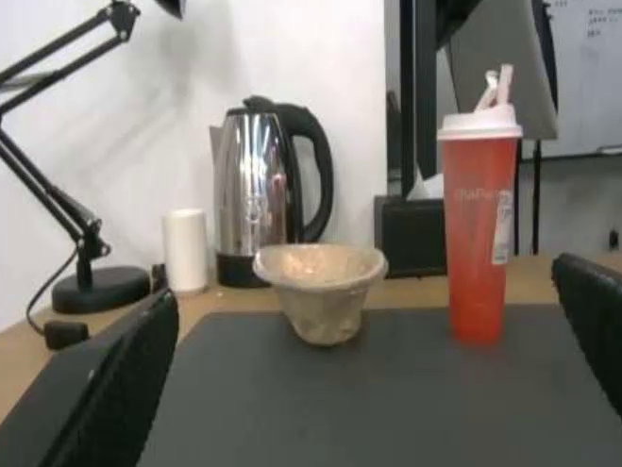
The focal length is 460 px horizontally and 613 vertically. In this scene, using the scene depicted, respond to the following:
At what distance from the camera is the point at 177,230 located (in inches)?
28.41

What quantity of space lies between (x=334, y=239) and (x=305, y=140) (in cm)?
15.2

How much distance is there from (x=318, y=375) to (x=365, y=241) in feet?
1.474

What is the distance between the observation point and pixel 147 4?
87.4 cm

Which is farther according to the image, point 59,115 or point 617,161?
point 617,161

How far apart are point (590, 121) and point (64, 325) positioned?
303.7 centimetres

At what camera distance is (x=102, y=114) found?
0.912 meters

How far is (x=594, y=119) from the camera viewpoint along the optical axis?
2.761 m

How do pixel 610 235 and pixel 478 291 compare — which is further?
pixel 610 235

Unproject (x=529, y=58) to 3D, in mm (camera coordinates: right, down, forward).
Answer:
(800, -483, 1680)

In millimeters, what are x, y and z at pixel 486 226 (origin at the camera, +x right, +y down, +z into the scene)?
(181, -5, 473)

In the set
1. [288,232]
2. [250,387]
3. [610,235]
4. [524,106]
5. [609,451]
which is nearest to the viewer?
[609,451]

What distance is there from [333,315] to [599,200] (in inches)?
122.95

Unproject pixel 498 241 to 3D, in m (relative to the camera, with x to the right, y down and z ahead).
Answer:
(0.196, 0.007, 0.477)

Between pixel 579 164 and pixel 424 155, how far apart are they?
2.646 meters

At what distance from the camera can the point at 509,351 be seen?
479mm

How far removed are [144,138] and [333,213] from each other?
38.4cm

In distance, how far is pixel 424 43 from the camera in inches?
30.66

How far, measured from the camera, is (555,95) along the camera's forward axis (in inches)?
68.74

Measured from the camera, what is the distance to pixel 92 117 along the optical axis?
91.4 cm

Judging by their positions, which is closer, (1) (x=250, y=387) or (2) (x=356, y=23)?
(1) (x=250, y=387)

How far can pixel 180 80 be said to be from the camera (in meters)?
0.889

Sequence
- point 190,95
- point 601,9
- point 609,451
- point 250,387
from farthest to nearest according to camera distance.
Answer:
point 601,9
point 190,95
point 250,387
point 609,451
